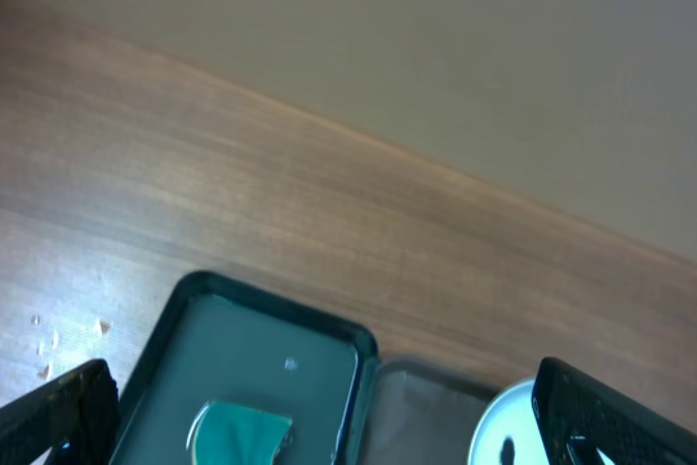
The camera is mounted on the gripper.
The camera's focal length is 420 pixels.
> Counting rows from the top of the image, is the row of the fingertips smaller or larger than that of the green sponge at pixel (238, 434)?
Smaller.
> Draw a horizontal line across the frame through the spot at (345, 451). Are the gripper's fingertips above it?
Yes.
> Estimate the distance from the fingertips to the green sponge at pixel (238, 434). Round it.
Roughly 27 centimetres.
